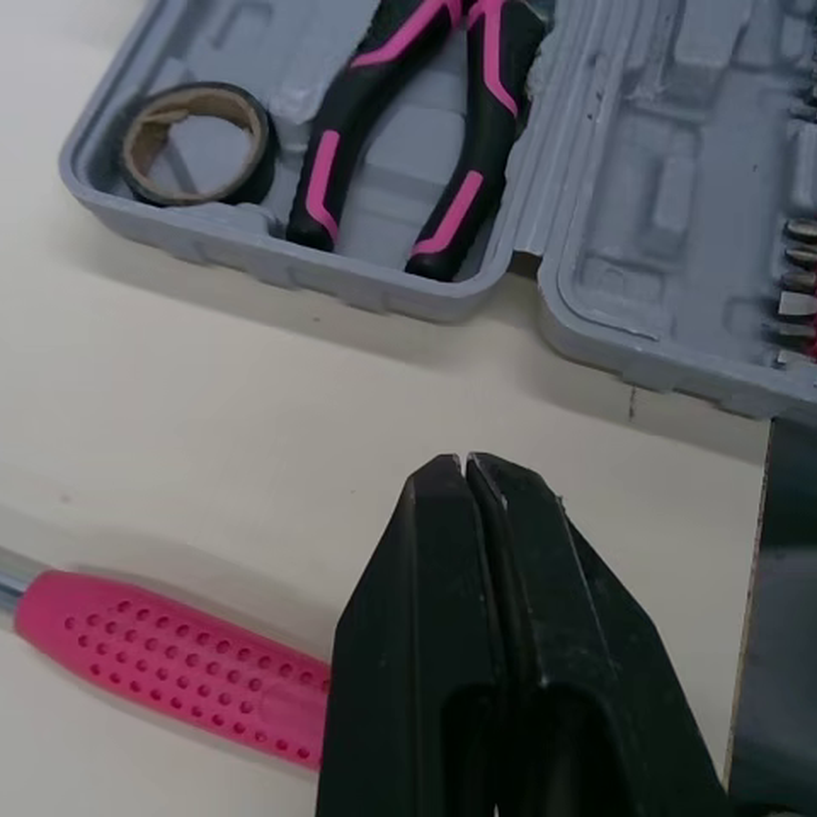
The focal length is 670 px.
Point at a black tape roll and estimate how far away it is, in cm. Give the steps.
Location: (222, 101)
Edges: (121, 143), (276, 143)
Apparent size = 276 - 121 = 155 px
Actual size ≈ 4.1 cm
Depth = focal length * actual size / apparent size = 670 * 4.1 / 155 = 17.7 cm
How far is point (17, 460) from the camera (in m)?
0.163
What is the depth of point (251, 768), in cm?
14.2
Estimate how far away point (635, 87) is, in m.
0.194
